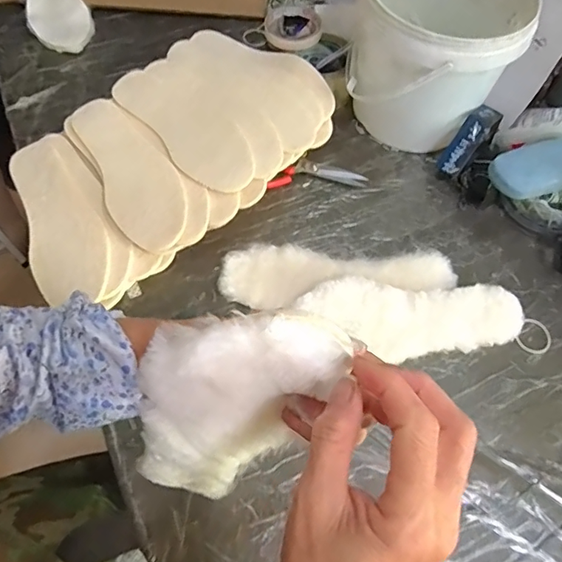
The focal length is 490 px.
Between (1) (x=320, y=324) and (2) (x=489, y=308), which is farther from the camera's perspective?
(2) (x=489, y=308)

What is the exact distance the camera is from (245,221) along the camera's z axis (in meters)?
0.618

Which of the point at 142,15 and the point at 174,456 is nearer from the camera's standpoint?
the point at 174,456

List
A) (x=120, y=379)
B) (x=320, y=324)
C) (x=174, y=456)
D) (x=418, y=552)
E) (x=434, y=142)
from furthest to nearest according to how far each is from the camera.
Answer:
1. (x=434, y=142)
2. (x=174, y=456)
3. (x=120, y=379)
4. (x=320, y=324)
5. (x=418, y=552)

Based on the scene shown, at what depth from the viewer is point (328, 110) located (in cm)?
63.7

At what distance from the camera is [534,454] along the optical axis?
511 mm

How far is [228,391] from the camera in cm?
28.7

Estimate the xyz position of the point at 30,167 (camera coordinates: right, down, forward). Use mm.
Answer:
(-314, -143, 602)

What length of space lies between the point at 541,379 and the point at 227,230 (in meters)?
0.401

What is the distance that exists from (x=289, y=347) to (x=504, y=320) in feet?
1.313

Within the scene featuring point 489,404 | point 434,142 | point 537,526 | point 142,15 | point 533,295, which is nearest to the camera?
point 537,526

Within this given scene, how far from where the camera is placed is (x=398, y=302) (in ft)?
1.790

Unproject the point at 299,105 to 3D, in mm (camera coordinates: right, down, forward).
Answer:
(24, -231, 622)

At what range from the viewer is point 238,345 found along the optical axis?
25.4cm

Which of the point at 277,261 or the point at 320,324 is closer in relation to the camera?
the point at 320,324

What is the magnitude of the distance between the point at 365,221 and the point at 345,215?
2.8 centimetres

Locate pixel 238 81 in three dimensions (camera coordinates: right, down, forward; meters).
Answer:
(-0.057, -0.269, 0.636)

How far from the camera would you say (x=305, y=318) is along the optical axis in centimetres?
24.8

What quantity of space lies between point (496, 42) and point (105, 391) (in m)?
0.517

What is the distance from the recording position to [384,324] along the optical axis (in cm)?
54.1

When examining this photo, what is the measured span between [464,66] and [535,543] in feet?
1.611

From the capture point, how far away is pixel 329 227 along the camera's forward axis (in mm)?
625

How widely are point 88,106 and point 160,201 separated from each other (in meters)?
0.194
